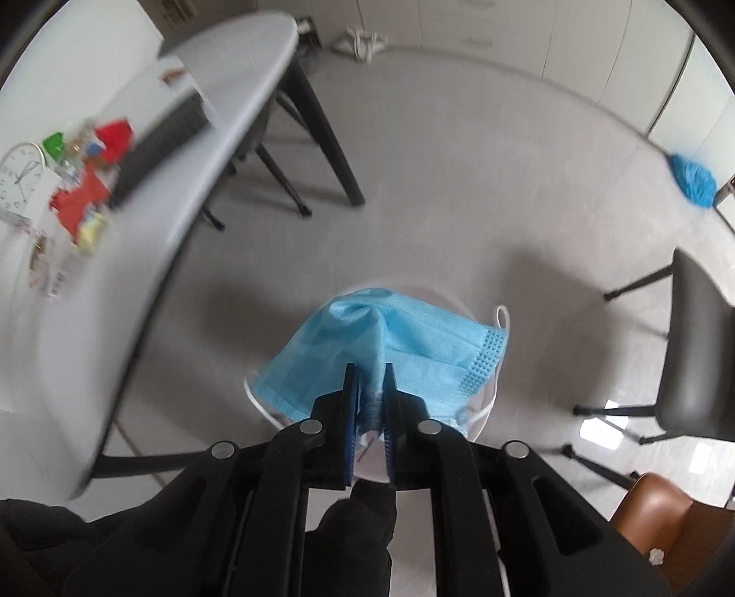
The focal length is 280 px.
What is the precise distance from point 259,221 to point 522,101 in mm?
1491

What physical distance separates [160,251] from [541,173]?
1290mm

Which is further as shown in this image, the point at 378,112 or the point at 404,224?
the point at 378,112

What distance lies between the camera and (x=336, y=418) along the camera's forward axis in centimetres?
8.2

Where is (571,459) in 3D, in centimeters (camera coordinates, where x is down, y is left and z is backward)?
(53.2, -69.4, -65.8)

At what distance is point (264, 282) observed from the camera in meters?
1.001

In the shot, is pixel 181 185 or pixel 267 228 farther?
pixel 267 228

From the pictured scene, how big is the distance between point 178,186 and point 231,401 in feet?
3.034

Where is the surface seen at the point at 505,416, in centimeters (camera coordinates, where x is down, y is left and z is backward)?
(35.5, -43.0, -75.1)

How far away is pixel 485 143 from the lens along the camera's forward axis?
3.361 feet

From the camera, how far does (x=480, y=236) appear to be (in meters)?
0.916

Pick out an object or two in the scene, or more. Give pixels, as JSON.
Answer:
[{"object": "white round bin", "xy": [481, 399]}, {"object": "light blue face mask", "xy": [391, 349]}, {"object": "blue mop", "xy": [692, 182]}, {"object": "grey chair", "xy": [694, 349]}, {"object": "brown chair", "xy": [662, 519]}]

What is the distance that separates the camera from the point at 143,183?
0.183 metres

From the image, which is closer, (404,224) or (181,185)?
(181,185)

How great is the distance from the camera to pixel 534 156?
0.971 m

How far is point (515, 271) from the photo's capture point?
2.836 feet

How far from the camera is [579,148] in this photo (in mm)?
951

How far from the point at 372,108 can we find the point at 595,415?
1.604 meters
